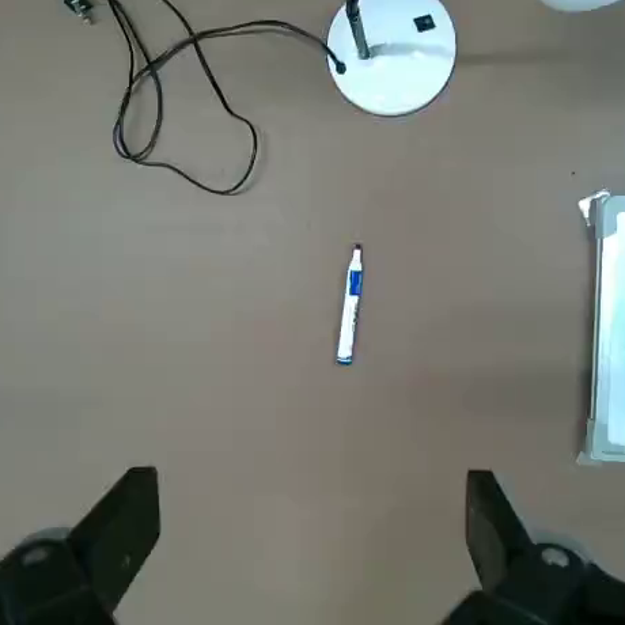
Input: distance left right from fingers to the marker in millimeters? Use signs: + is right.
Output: +14
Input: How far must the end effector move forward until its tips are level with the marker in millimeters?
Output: 445
